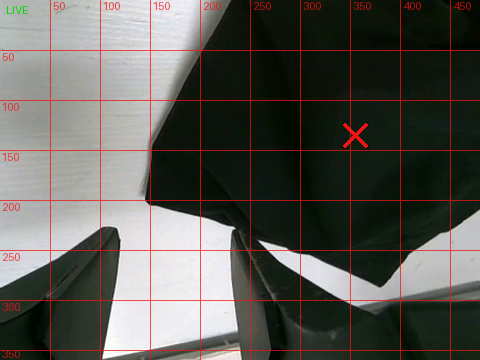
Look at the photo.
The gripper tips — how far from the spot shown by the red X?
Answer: 12.2 cm
